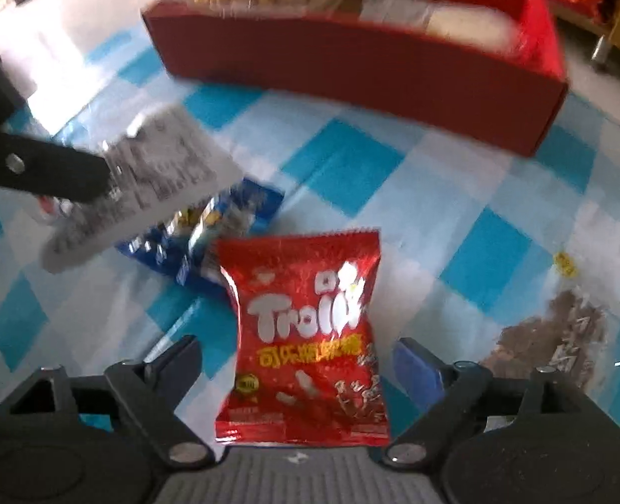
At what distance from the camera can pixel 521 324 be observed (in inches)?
6.21

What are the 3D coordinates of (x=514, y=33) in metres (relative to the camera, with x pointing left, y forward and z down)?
(-0.141, 0.195, -0.150)

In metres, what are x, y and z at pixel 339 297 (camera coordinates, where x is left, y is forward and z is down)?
(-0.011, 0.142, 0.017)

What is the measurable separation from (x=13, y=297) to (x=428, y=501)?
10.87 inches

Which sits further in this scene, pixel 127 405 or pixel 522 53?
pixel 522 53

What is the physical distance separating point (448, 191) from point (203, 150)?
13.5cm

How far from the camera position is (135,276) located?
0.650 ft

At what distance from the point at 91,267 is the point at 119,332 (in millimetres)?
50

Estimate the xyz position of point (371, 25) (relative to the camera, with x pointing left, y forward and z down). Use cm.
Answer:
(-3.4, 17.2, -12.1)

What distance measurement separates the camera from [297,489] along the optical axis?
1.89 inches

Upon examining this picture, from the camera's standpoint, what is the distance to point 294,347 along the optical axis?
0.13 metres

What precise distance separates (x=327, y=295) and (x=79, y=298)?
0.16m

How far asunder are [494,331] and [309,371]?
100 millimetres

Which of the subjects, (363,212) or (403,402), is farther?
(363,212)

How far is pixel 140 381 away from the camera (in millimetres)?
79

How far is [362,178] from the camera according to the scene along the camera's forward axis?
0.21 metres

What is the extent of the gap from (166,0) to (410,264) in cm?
24.9

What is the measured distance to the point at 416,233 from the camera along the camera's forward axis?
0.634ft

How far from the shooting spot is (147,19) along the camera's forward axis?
0.700 ft

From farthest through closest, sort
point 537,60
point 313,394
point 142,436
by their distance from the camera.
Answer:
1. point 537,60
2. point 313,394
3. point 142,436

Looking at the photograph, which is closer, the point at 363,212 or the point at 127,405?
the point at 127,405

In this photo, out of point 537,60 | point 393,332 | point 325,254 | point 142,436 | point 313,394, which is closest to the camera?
point 142,436

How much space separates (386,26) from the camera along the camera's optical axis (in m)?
0.17
